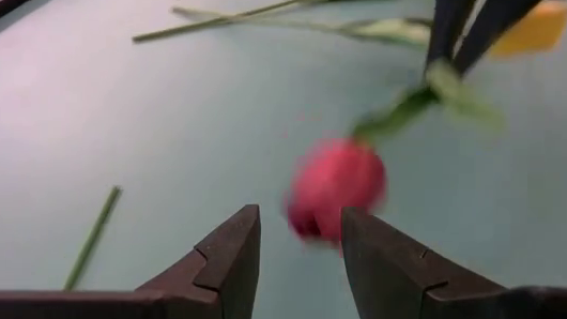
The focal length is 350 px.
| camera-to-point 217,10 distance | 35.0 cm |
| camera-to-point 59,27 distance | 34.3 cm |
| camera-to-point 10,264 distance | 19.9 cm |
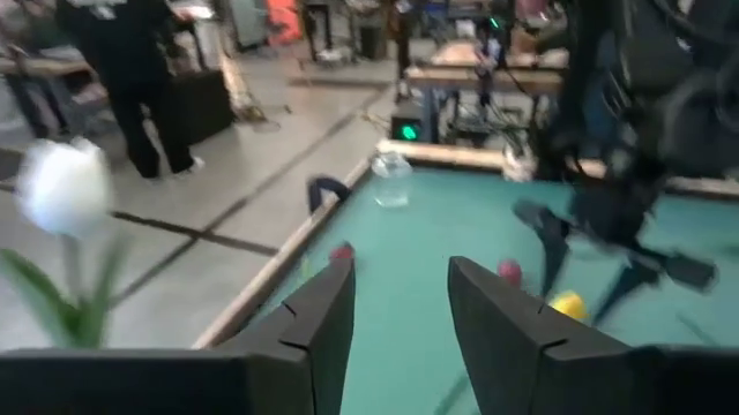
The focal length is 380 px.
| camera-to-point 208,146 distance | 338.0 cm |
| camera-to-point 372,265 distance | 58.1 cm |
| camera-to-point 360,270 distance | 57.2 cm |
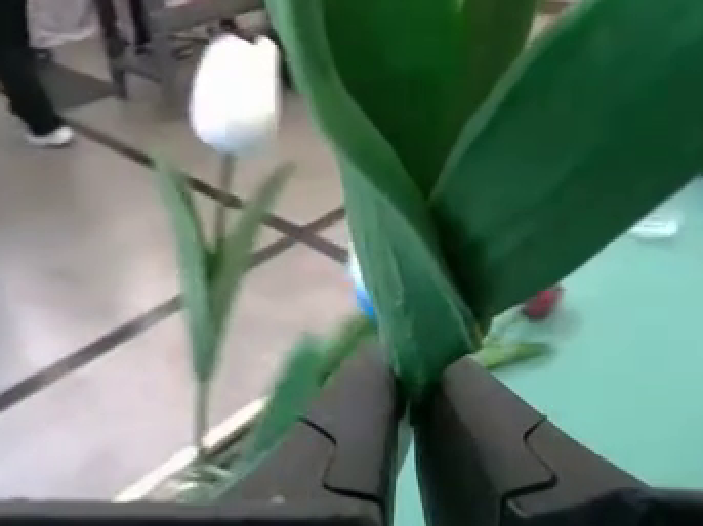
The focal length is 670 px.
| camera-to-point 144,220 distance | 265.8 cm |
| camera-to-point 699,320 distance | 58.3 cm |
| camera-to-point 322,461 distance | 6.5 cm |
